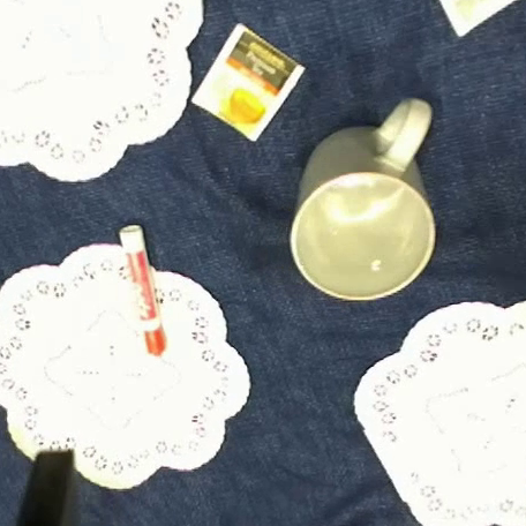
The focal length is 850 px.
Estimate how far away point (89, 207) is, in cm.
70.2
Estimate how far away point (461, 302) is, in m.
0.700
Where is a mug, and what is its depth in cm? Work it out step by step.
Position in the image: (363, 218)
Endpoints: (297, 203), (426, 198)
Size in pixels = sqrt((426 - 297)^2 + (203 - 198)^2) = 129 px
True size: about 8.0 cm
Depth = focal length * true size / size in pixels = 850 * 8.0 / 129 = 52.7 cm
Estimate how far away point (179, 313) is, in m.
0.744
